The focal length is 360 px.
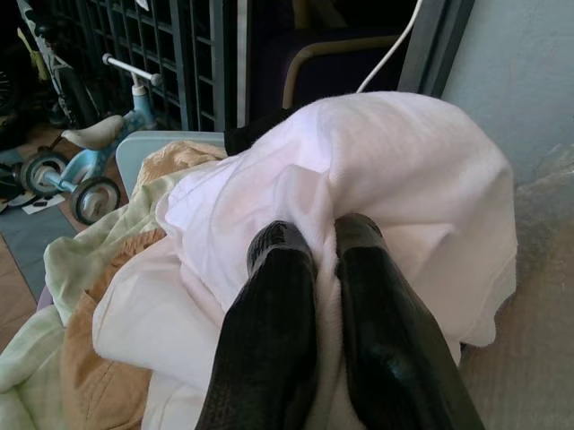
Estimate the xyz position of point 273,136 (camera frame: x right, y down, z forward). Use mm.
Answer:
(-5, -27, 131)

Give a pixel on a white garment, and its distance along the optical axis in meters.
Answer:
[377,161], 0.098 meters

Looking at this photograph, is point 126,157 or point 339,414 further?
point 126,157

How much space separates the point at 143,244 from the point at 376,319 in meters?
0.351

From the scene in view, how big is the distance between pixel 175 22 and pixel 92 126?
0.450m

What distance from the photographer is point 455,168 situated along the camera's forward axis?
0.363 feet

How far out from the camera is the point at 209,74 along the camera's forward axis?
1307 mm

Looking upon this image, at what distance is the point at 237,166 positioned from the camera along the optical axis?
0.148m

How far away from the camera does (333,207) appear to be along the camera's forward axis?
0.091 meters

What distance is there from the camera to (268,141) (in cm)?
13.1

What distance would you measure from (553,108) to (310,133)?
738 millimetres

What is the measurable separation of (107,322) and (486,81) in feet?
2.562

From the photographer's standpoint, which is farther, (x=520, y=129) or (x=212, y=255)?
(x=520, y=129)

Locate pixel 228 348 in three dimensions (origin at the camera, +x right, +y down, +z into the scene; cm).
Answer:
(-1.0, 2.2, 5.9)

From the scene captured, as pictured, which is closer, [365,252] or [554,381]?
[365,252]

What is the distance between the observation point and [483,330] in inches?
5.39

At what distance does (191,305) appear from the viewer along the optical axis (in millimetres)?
148

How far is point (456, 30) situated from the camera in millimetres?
686
